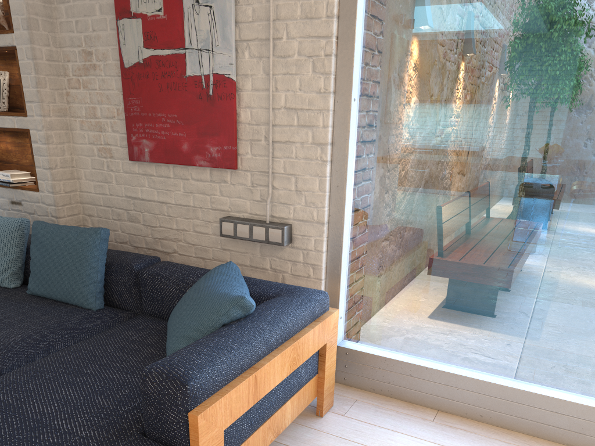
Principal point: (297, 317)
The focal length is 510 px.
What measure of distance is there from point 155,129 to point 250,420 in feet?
5.86

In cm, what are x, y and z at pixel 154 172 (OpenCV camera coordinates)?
(-82, -84, 291)

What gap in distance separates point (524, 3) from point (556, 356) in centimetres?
146

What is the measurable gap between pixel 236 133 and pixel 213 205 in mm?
419

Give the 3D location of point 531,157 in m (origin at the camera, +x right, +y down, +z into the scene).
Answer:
(0.96, -0.66, 2.09)

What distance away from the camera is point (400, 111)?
2273 millimetres

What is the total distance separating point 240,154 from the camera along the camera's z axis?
8.57 feet

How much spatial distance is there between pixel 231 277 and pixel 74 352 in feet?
2.44

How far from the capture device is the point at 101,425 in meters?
1.67

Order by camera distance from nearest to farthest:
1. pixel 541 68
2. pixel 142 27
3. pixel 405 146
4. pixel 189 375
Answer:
pixel 189 375 → pixel 541 68 → pixel 405 146 → pixel 142 27

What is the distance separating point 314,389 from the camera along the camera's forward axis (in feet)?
7.94

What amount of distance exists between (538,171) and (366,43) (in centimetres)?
94

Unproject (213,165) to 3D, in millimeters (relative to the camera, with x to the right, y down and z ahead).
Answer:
(-443, -803, 2673)

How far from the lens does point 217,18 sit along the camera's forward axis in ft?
7.87

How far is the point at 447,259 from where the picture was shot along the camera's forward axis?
7.82ft

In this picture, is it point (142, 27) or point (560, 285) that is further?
point (142, 27)

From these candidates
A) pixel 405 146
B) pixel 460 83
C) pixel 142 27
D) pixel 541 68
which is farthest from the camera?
pixel 142 27

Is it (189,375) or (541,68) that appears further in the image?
(541,68)

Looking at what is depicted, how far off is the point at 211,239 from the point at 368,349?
107 cm

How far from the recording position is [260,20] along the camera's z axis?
2341 mm

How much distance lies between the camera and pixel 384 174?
2.40 metres

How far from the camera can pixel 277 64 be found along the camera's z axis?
7.77 ft

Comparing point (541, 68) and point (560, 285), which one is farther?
point (560, 285)
